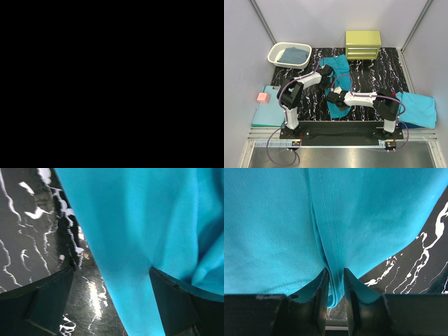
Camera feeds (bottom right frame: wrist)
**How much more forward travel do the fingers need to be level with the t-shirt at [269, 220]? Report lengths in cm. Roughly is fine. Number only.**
1

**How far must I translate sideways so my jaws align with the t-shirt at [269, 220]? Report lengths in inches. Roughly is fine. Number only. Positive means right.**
-2

